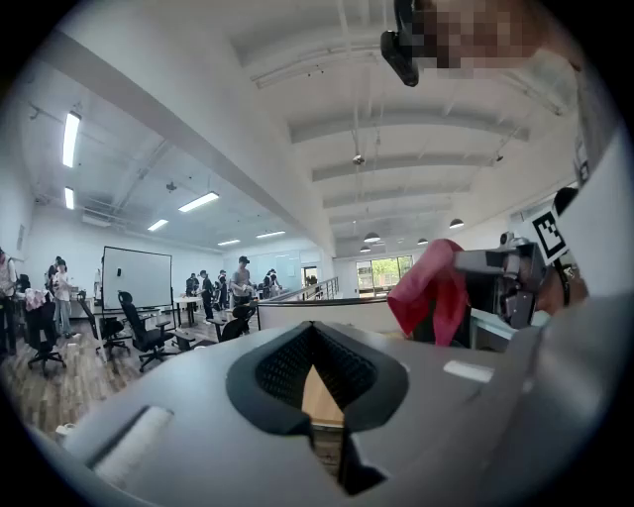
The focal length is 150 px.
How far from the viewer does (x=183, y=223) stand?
459.5cm

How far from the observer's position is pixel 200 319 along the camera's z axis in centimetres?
392.8

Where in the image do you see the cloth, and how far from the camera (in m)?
(433, 290), 0.189 m

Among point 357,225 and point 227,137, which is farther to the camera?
point 357,225

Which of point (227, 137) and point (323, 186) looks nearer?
point (227, 137)

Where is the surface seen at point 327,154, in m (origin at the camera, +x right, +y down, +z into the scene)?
(0.307, -2.209, 3.101)

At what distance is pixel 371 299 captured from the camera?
45.53 inches

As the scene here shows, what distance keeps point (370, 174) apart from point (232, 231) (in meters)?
5.890

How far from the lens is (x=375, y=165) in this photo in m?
3.419

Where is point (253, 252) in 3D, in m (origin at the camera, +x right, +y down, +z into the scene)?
(-2.667, 0.071, 6.263)

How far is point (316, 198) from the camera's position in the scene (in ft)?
13.769

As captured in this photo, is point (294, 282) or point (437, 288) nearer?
point (437, 288)

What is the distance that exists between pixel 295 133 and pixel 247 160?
1.710 metres

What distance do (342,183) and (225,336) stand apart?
453.1cm

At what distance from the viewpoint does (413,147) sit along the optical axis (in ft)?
9.080

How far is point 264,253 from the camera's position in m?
6.143

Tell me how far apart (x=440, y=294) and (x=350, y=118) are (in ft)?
10.101

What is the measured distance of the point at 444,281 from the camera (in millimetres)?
171
